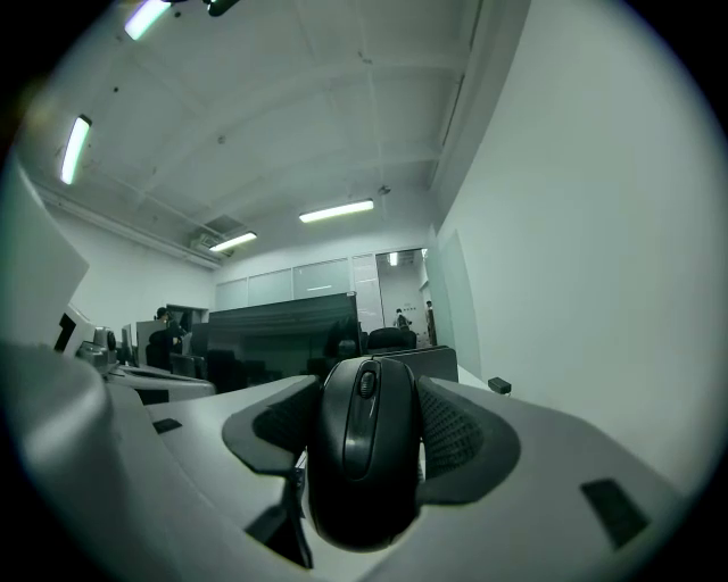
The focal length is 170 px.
The black mouse @ column 365, row 449 is at a depth of 7 centimeters.
From where the picture was taken, the spot at pixel column 265, row 414 is about 6 centimeters away.
In this photo, of the spot at pixel column 225, row 341 and the spot at pixel column 398, row 348, the more distant one is the spot at pixel column 398, row 348.
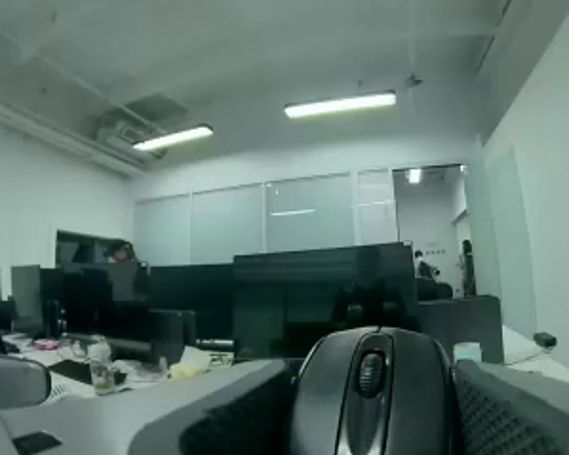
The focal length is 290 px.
The spot at pixel column 503, row 179 is at a depth of 248 centimeters.
From where the picture was taken, the spot at pixel column 297, row 337 is about 103 centimeters away.
In this photo, of the spot at pixel column 210, row 195 and the spot at pixel column 501, row 48, the more distant one is the spot at pixel column 210, row 195.
